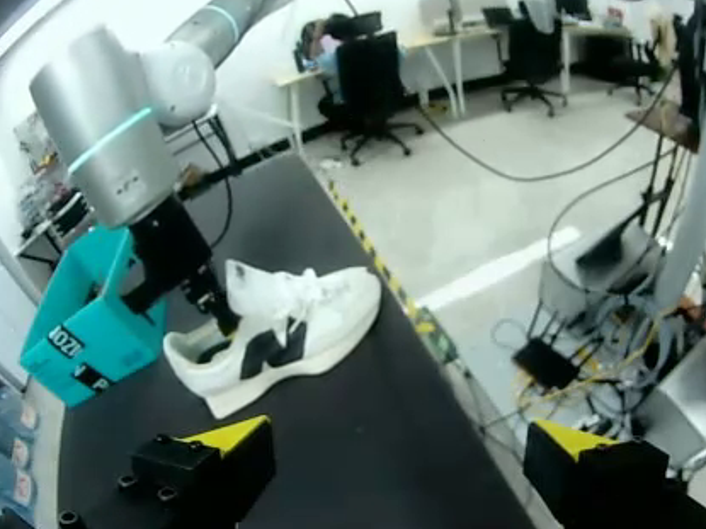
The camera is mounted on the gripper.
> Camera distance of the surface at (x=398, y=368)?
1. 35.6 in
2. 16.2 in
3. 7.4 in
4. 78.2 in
2
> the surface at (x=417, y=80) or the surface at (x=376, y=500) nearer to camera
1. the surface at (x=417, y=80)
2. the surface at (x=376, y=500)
2
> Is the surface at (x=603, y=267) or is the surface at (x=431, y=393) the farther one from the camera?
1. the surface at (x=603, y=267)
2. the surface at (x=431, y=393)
1
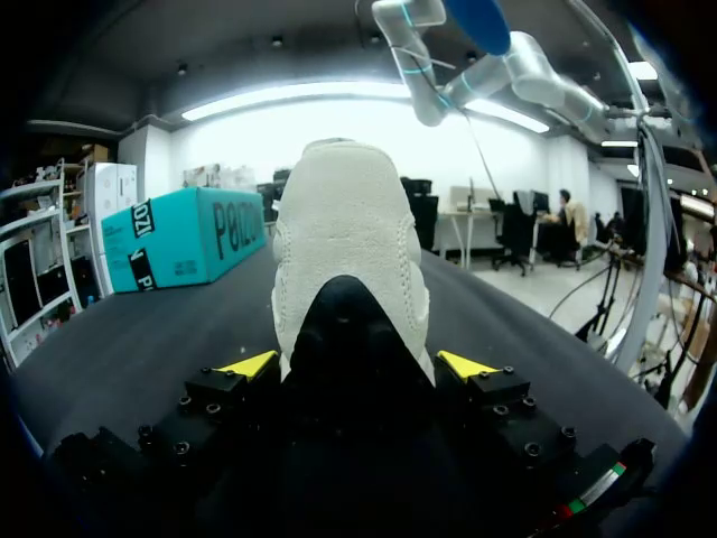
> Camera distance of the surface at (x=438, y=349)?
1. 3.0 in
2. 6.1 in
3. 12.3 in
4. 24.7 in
2
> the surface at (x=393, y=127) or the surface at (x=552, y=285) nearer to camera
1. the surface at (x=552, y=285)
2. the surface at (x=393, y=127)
1
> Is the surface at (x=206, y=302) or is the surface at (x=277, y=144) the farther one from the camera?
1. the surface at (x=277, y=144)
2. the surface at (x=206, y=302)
1
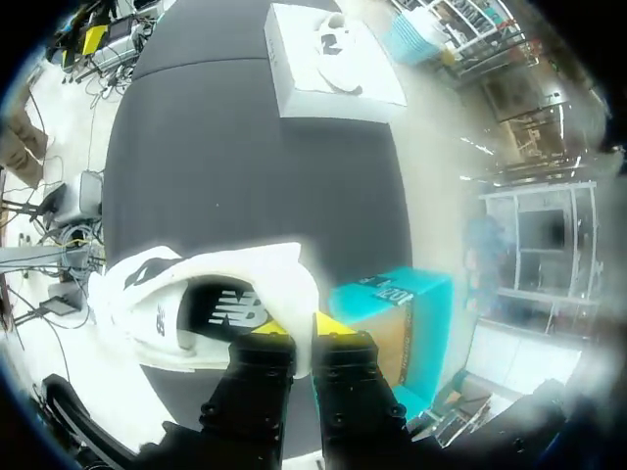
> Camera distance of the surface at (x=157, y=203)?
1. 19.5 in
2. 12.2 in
2
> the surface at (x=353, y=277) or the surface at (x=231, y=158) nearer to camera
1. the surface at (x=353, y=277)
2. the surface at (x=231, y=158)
2
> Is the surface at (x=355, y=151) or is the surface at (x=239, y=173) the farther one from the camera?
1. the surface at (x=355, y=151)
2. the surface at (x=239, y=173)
1
